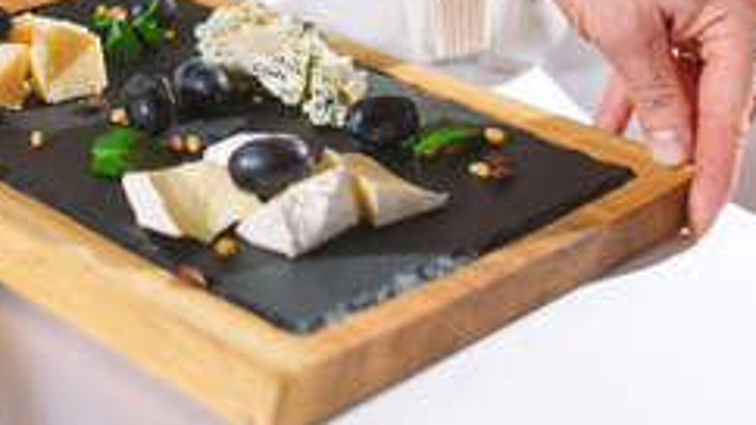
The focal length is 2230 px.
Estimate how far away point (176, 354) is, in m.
0.82
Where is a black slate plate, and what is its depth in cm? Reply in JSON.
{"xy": [248, 273], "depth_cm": 85.5}
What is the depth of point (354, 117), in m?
0.95
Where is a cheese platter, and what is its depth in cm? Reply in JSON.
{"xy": [195, 170], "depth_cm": 89.8}
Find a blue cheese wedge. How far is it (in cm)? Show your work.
Location: (282, 60)
Edges: (207, 20), (357, 98)
Size in the image = sqrt((357 - 207)^2 + (98 - 20)^2) = 169 px
Real size ≈ 7.5 cm
Distance = focal length * real size / size in the image = 2230 * 7.5 / 169 = 99.0 cm
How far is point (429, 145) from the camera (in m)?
0.94
